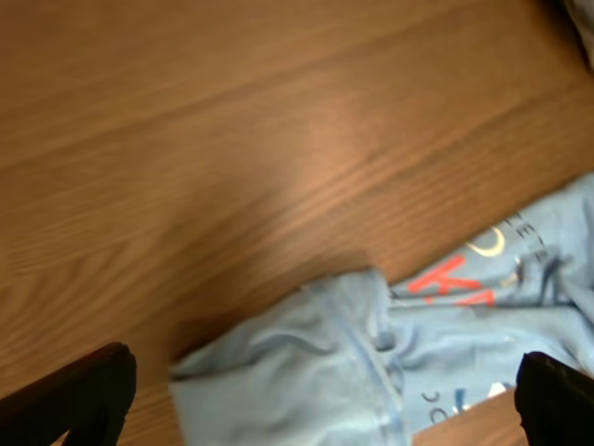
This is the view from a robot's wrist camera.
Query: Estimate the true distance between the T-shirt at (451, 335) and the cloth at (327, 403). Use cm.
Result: roughly 12.1 centimetres
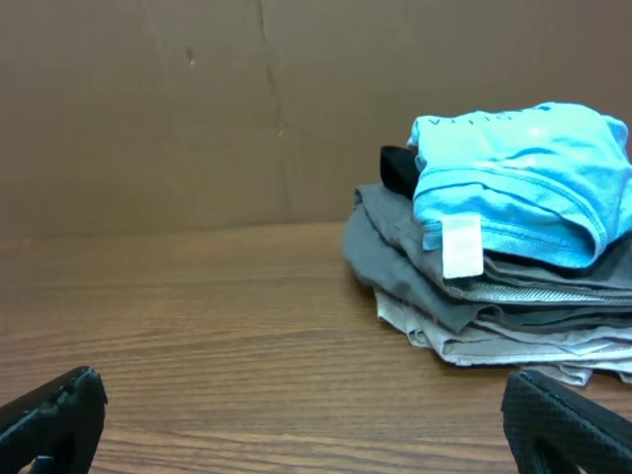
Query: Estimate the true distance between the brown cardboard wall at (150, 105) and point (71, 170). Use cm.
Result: roughly 17.3 centimetres
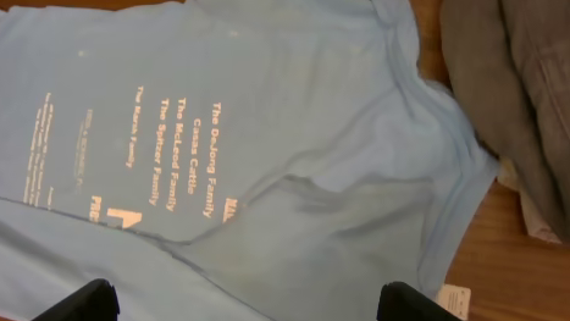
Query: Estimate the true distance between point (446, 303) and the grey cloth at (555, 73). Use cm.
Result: roughly 19.0 centimetres
